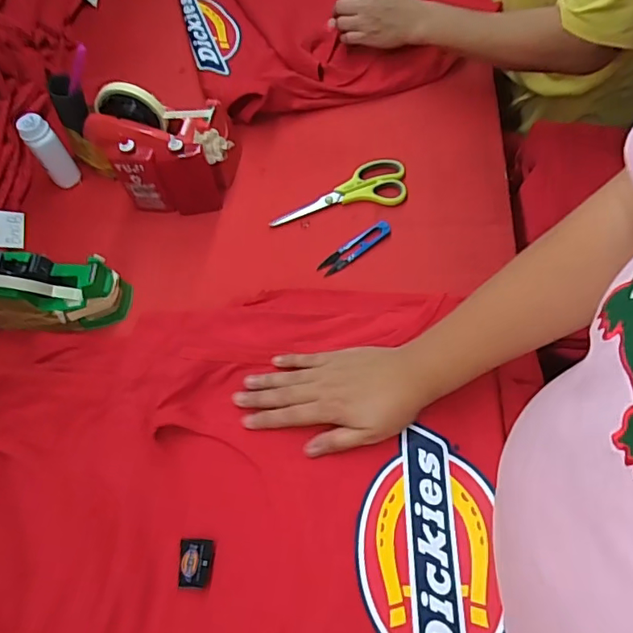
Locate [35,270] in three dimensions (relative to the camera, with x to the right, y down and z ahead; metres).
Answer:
(-0.305, -0.050, 0.565)

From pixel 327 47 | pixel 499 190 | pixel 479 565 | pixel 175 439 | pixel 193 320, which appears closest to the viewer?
pixel 479 565

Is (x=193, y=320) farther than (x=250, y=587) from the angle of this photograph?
Yes

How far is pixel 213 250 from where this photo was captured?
0.664m

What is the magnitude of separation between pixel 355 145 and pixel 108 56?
47.9 centimetres

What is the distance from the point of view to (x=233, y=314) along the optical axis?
1.907 feet

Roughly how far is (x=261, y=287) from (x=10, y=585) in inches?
15.50

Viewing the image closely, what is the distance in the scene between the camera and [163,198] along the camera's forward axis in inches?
26.28

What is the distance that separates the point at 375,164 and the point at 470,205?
137 mm

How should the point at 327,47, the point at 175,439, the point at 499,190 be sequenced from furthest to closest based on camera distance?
the point at 327,47, the point at 499,190, the point at 175,439

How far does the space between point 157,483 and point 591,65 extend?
28.50 inches

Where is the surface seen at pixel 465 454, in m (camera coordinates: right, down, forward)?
(0.144, 0.133, 0.504)

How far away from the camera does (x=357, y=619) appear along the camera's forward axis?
0.453 m

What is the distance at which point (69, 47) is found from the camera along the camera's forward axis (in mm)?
868

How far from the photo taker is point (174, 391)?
53.0 cm

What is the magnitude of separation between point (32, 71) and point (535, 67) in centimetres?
71.2

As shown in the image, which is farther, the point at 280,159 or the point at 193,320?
the point at 280,159

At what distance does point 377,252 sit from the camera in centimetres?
63.4

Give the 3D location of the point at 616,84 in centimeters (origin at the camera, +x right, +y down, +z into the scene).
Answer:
(44.7, -34.5, 77.7)

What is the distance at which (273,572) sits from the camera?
47.6 centimetres

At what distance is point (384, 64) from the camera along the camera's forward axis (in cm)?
76.0

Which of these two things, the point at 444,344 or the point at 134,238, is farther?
the point at 134,238

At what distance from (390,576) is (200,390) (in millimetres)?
253
